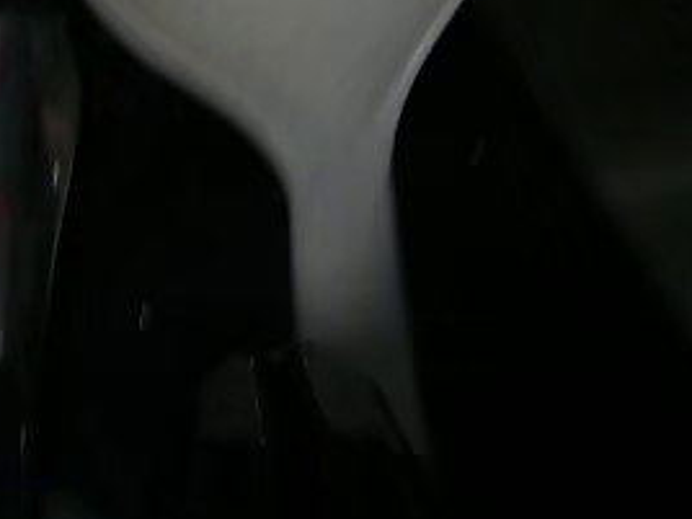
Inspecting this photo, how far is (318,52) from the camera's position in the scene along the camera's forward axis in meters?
0.128

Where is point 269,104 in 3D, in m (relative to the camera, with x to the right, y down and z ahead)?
(-0.009, -0.019, 0.126)

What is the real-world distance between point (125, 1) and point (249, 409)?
0.066 metres

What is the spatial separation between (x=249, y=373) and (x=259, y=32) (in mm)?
53

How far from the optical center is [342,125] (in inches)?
4.89

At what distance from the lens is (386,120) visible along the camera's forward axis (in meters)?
0.125

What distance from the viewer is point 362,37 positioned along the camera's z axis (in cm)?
12.8

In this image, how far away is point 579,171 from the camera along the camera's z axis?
174mm

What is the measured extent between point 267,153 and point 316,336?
0.024 metres

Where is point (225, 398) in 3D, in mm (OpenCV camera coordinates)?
(-10, 12, 88)

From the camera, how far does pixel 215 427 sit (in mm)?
83

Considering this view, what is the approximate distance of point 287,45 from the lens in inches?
5.07

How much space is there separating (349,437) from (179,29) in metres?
0.068

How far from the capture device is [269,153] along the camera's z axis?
0.125 metres

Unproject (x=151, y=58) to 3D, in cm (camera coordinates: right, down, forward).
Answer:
(-2.4, -2.6, 13.0)

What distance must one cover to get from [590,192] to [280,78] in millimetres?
64

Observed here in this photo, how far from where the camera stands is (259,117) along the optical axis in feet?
0.412
